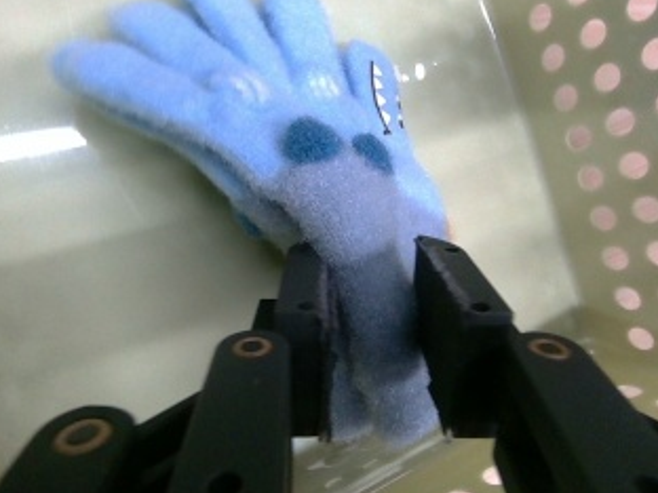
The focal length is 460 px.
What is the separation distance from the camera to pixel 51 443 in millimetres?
54

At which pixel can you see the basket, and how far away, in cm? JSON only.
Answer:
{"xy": [13, 237], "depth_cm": 11.7}

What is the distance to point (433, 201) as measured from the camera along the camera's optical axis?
116 mm

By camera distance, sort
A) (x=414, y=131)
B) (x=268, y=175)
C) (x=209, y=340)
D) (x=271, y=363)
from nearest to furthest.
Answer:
(x=271, y=363), (x=268, y=175), (x=209, y=340), (x=414, y=131)

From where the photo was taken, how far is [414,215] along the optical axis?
0.355ft

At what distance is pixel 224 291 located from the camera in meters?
0.135

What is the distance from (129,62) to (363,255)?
0.064 metres

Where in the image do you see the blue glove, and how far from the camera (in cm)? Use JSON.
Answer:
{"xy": [308, 152], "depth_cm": 8.4}

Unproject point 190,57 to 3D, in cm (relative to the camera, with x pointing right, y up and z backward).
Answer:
(-3.0, 4.1, -10.0)

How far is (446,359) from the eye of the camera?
77 mm

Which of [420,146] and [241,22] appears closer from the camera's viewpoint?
[241,22]

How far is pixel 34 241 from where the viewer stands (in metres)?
0.119

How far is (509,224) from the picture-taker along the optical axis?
174 mm

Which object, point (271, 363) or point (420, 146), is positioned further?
point (420, 146)

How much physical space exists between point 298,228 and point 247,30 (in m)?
0.053

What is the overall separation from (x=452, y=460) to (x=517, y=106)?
13.3cm

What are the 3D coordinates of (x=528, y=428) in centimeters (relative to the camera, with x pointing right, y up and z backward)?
(2.7, -2.5, -6.2)

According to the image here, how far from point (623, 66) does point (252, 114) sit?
12.3 centimetres

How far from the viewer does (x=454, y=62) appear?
0.570 ft
